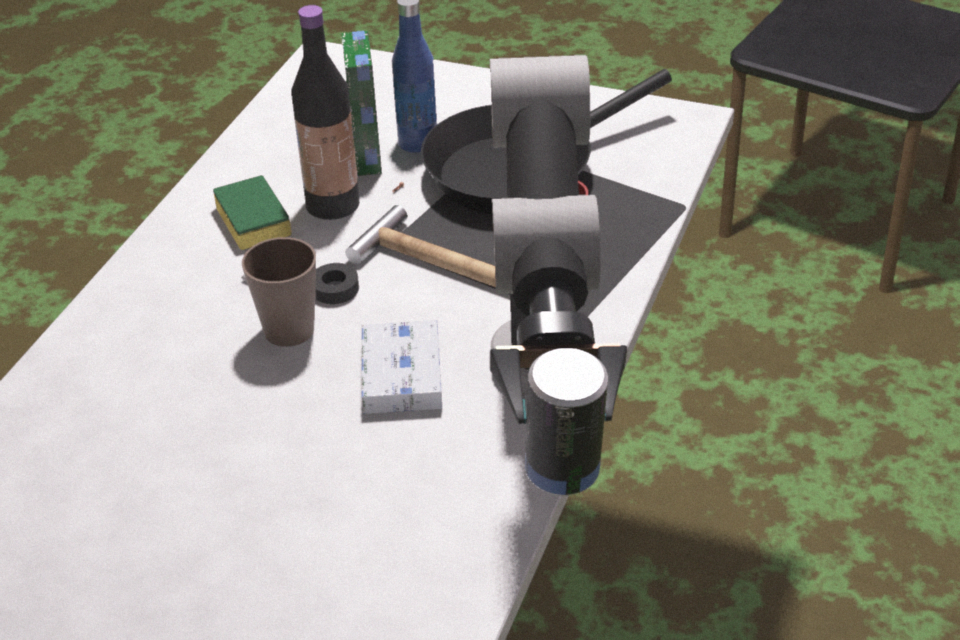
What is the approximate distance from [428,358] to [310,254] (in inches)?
7.79

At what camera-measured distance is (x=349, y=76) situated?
2.058 meters

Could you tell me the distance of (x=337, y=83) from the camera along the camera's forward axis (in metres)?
1.971

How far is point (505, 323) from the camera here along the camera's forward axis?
1849 millimetres

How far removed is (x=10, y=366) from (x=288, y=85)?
1129mm

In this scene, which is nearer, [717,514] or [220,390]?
[220,390]

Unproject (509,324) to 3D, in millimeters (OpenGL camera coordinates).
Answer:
(36, -6, -1847)

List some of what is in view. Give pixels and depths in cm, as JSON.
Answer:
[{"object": "bottle", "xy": [413, 80], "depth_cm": 212.7}]

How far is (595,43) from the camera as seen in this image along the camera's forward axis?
13.380 feet

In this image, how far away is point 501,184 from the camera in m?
2.129

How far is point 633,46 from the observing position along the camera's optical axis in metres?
4.059

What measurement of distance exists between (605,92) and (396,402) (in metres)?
0.759

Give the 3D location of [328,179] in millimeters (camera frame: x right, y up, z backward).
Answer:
(-205, 190, -2042)

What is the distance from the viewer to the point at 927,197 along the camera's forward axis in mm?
3490

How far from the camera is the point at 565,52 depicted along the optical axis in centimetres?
404.7

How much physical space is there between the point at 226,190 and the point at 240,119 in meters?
0.237

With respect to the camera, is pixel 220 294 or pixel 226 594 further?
pixel 220 294

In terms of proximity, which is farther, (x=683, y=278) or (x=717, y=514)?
(x=683, y=278)
